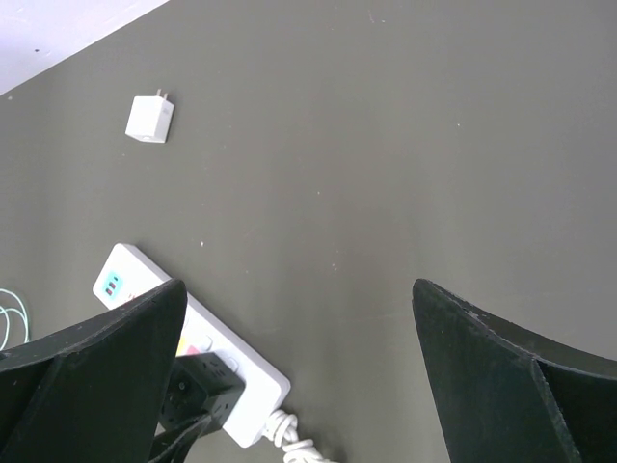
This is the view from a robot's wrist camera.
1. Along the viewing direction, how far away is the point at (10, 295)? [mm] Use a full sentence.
The range from the camera to the point at (10, 295) is 631 mm.
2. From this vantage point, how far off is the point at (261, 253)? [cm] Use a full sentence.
In camera coordinates, the point at (261, 253) has a depth of 44.8 cm.
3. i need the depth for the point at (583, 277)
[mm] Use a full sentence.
The z-distance from the camera to the point at (583, 277) is 319 mm.
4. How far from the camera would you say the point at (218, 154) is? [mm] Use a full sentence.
Seen from the camera, the point at (218, 154) lies at a depth of 499 mm.
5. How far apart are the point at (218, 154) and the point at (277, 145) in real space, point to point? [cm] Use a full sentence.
The vector from the point at (218, 154) to the point at (277, 145) has a length of 8.8 cm.
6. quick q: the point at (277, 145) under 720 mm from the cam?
Yes
